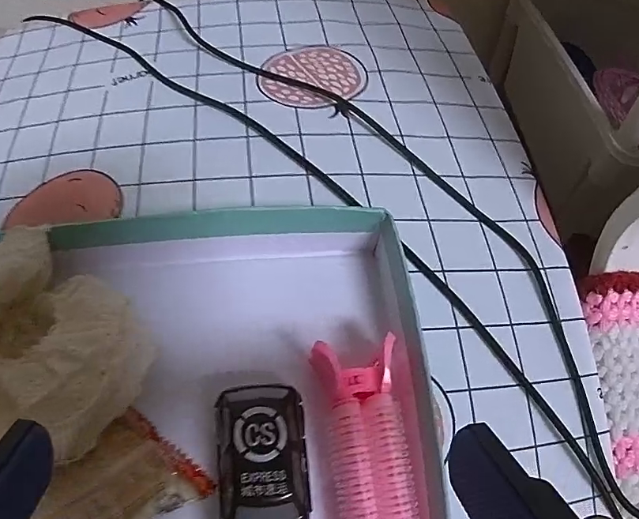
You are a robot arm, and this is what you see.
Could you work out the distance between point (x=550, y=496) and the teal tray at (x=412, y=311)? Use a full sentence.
A string stretched from point (x=550, y=496) to the teal tray at (x=412, y=311) would measure 11.1 centimetres.
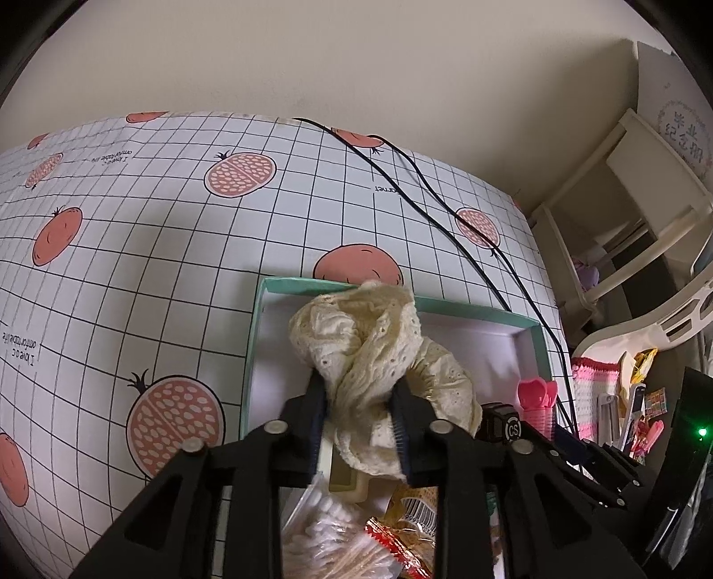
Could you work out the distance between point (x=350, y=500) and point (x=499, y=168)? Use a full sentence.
A string stretched from point (x=350, y=500) to point (x=499, y=168) would measure 46.7 centimetres.
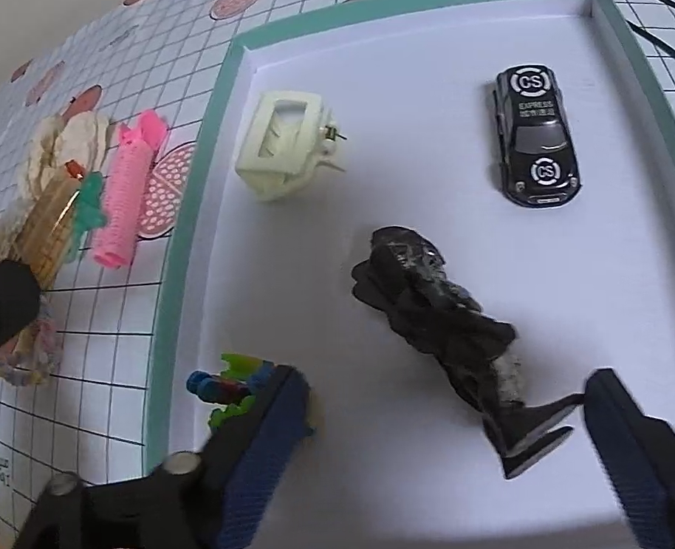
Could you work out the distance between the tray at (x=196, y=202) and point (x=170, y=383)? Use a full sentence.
A string stretched from the tray at (x=196, y=202) to point (x=170, y=383) would measure 9.0 centimetres.
